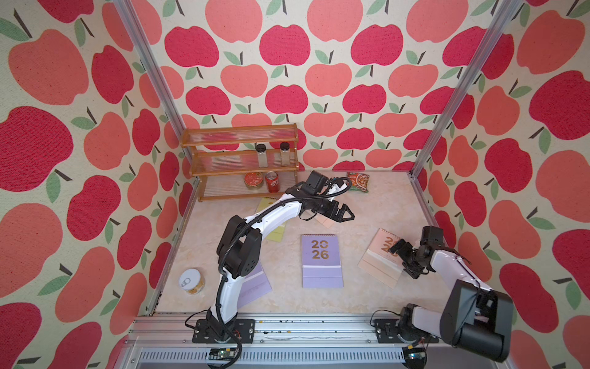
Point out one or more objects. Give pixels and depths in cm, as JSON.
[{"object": "flat red tin can", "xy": [253, 180], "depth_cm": 112.8}]
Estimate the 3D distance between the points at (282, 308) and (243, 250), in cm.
40.3
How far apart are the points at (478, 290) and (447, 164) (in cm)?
72.4
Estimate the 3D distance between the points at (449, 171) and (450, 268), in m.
0.615
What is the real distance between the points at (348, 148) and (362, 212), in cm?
33.6
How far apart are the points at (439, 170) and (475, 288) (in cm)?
76.4
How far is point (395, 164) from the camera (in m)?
1.230
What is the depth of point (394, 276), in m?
0.867
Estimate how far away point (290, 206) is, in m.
0.633
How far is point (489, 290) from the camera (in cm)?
45.0
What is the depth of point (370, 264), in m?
0.899
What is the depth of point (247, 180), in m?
1.130
